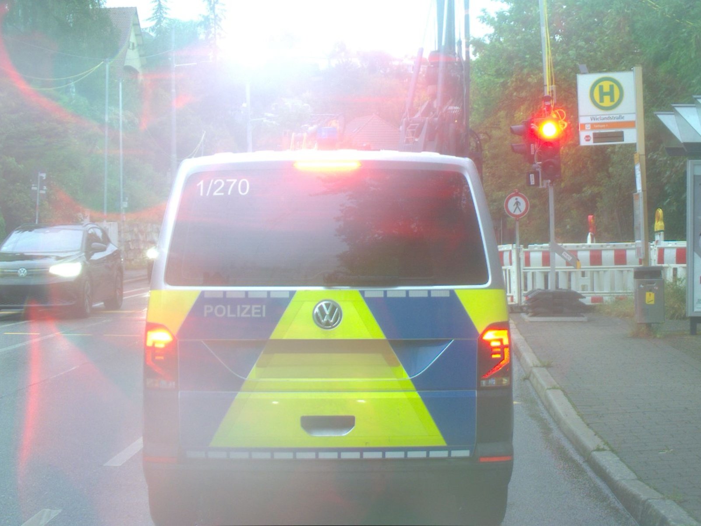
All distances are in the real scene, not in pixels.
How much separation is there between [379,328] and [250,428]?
0.76 m

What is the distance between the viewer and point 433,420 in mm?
6992

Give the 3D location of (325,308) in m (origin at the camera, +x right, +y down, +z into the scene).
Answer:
(-0.11, 0.21, 6.97)

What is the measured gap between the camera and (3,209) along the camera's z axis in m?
42.3

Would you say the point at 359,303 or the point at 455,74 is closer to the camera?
the point at 359,303

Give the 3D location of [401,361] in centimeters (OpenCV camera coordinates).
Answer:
(24, 46, 701)

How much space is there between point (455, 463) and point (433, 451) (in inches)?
5.0

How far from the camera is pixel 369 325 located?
700 cm

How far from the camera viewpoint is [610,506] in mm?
8537

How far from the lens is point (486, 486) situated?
22.9 feet

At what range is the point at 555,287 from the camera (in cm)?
2443

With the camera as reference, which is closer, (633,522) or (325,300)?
(325,300)

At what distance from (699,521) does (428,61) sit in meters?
50.7

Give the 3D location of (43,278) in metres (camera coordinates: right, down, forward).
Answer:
(-5.13, 0.26, 25.02)

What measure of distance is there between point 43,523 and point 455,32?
52.2 metres

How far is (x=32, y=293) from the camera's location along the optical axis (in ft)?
81.7

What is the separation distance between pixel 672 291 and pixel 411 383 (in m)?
12.4

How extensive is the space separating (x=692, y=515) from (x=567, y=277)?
591 inches

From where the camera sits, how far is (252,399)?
275 inches

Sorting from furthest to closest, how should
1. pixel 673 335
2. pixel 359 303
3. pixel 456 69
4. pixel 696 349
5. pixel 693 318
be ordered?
pixel 456 69 → pixel 693 318 → pixel 673 335 → pixel 696 349 → pixel 359 303

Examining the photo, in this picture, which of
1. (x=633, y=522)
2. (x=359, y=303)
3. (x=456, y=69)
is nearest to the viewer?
(x=359, y=303)

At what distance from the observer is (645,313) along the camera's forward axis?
22.8 meters

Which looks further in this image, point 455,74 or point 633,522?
point 455,74
